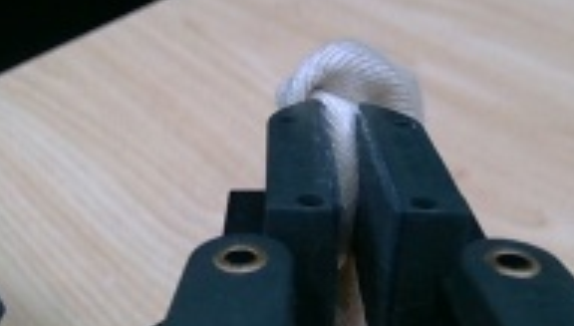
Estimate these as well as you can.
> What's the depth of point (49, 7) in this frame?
913 mm
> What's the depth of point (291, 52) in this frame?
386 mm
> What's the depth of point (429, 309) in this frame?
81 mm
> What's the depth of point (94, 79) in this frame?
378 mm
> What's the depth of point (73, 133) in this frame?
342 mm
